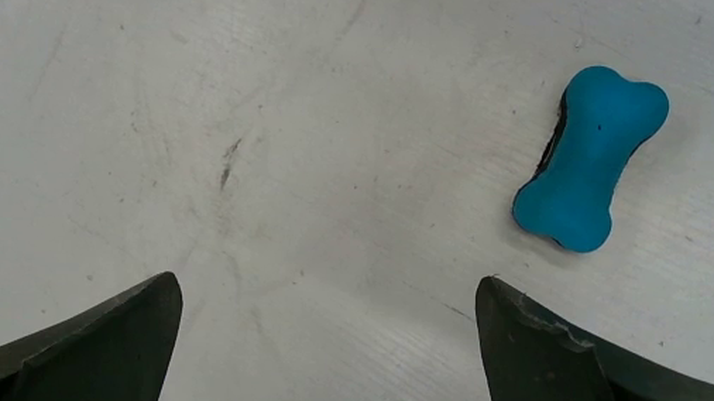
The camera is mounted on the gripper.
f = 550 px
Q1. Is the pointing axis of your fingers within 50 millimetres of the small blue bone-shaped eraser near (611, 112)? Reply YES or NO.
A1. NO.

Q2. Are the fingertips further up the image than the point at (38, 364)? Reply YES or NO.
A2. YES.

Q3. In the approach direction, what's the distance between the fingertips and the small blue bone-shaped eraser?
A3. That'd be 91 millimetres.

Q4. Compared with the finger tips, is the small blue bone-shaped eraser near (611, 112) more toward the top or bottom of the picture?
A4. The small blue bone-shaped eraser near (611, 112) is nearer the top of the picture than the finger tips.

